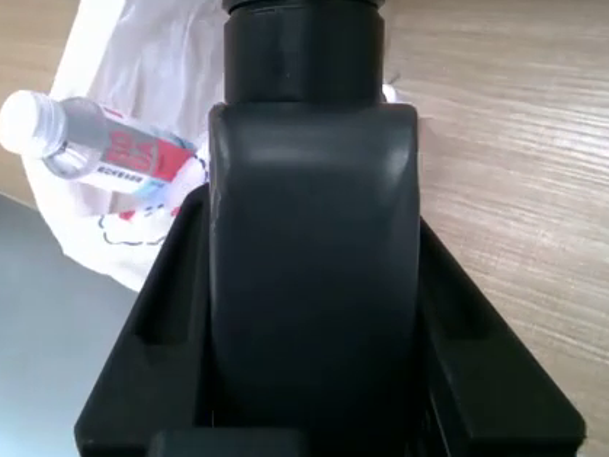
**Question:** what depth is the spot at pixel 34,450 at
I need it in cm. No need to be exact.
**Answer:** 145 cm

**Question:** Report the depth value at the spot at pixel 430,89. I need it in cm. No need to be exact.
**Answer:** 37 cm

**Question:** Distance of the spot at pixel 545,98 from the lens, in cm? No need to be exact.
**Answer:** 34 cm

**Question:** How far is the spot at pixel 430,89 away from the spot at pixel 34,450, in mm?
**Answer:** 1662 mm

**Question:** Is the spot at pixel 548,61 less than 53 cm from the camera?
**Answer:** Yes

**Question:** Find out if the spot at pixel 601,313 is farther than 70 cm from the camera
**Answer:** No

